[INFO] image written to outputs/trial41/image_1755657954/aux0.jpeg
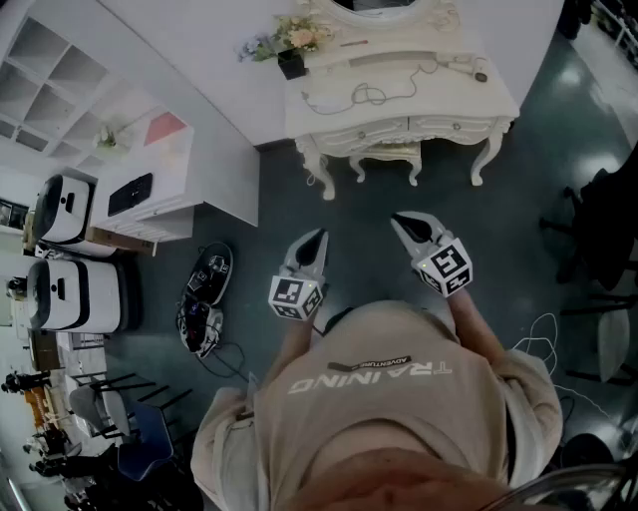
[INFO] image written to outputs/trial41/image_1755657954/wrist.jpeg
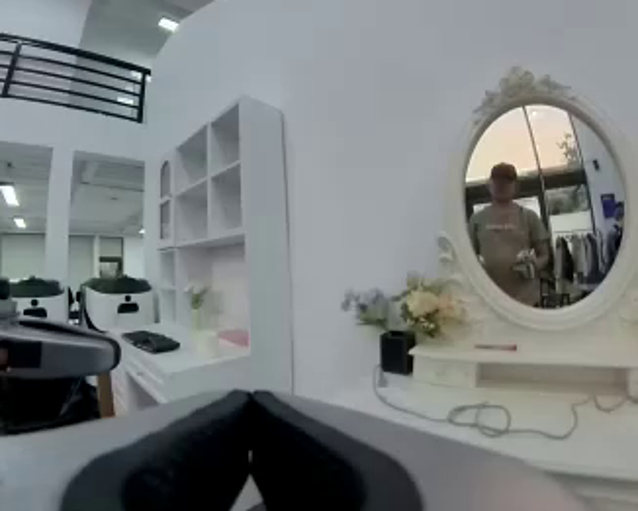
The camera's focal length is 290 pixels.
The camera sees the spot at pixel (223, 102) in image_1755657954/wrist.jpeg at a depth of 1.8 metres.
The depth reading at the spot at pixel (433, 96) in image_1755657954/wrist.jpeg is 1.0 metres.
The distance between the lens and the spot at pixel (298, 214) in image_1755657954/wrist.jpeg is 1.4 metres.
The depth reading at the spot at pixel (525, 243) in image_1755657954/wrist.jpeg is 0.9 metres.
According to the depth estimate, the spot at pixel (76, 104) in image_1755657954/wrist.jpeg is 2.4 metres from the camera.
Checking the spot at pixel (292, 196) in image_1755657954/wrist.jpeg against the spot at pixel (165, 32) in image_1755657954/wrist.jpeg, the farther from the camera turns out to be the spot at pixel (165, 32) in image_1755657954/wrist.jpeg.
